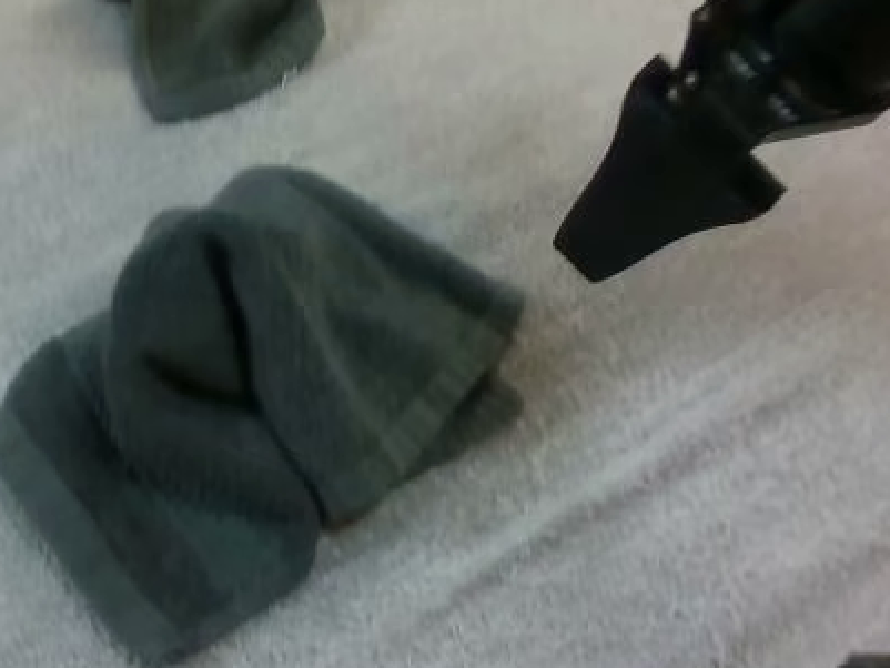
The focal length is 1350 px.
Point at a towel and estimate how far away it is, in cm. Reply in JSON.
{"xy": [291, 356], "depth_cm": 46.7}
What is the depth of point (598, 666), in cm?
47.1
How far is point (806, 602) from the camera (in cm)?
49.5
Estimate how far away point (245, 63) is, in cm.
61.9
